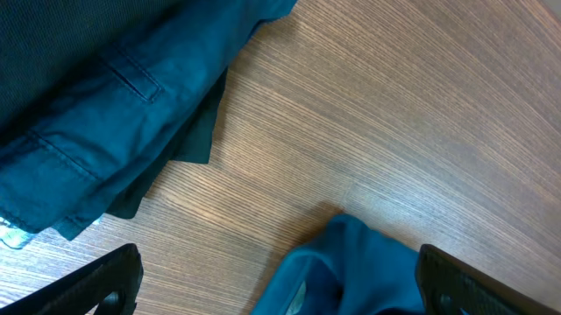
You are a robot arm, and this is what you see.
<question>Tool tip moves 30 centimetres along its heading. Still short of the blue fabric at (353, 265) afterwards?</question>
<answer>No.</answer>
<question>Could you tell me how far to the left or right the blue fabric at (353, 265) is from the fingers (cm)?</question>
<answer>7.2 centimetres right.</answer>
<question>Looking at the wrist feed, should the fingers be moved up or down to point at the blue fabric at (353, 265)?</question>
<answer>Down.</answer>
